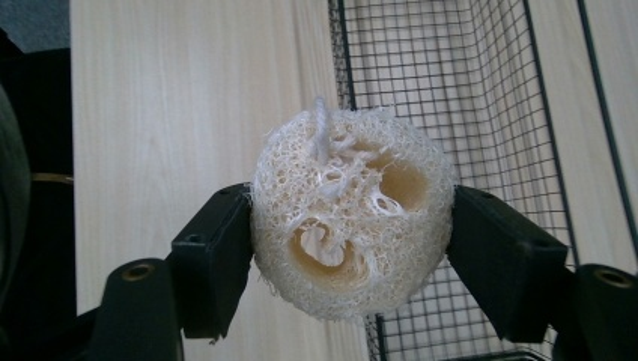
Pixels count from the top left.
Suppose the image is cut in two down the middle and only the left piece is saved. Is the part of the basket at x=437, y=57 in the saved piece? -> no
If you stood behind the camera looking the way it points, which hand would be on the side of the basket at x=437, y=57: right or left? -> right
